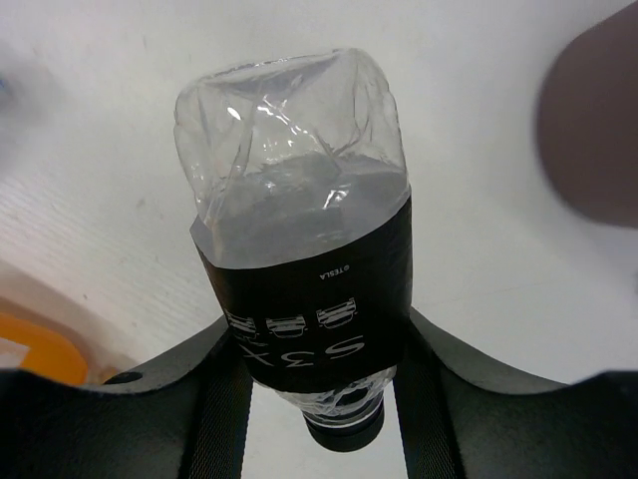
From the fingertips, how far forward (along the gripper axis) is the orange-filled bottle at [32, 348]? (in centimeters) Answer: Roughly 1.5cm
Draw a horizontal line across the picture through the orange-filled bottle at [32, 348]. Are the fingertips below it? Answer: No
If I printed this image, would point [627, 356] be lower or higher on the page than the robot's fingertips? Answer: Lower
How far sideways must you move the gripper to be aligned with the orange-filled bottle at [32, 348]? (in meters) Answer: 0.169m left
